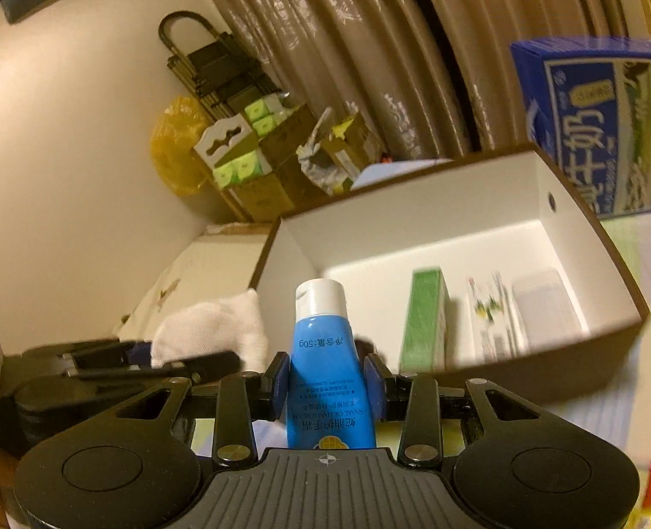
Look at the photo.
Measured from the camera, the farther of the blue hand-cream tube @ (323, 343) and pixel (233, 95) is pixel (233, 95).
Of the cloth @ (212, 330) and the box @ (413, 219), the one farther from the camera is the box.
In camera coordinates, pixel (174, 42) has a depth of 132.0 cm.
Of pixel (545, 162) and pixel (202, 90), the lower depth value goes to pixel (545, 162).
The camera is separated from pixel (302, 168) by 110.5 cm.
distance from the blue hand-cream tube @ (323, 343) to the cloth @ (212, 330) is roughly 9.9 cm
